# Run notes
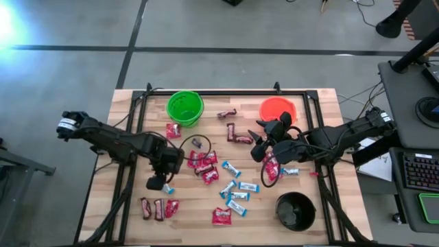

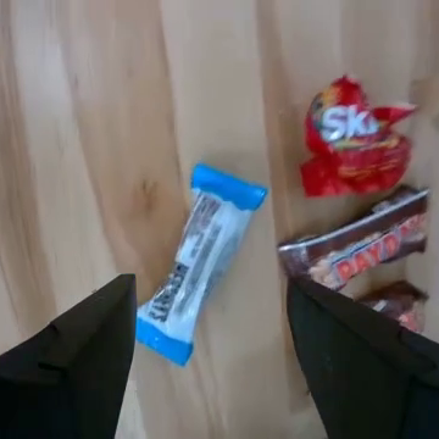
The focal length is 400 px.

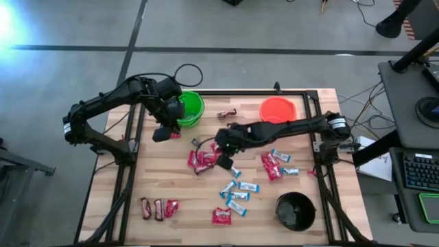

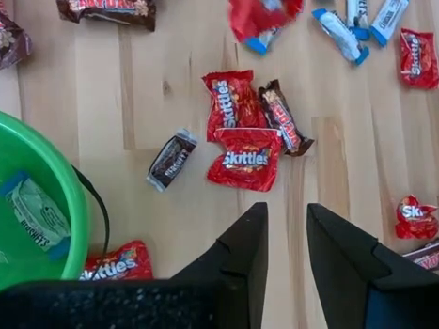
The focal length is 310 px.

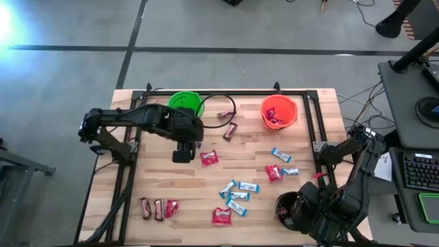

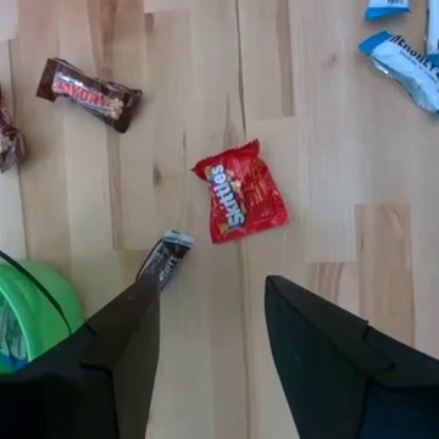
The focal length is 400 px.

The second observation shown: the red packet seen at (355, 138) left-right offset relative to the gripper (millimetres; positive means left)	-68
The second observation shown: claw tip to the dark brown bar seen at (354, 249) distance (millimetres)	122
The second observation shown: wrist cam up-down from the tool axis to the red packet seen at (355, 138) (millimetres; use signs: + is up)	31
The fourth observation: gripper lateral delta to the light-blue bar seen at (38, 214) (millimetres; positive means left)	220
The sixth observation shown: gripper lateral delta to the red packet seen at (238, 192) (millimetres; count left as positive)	-41
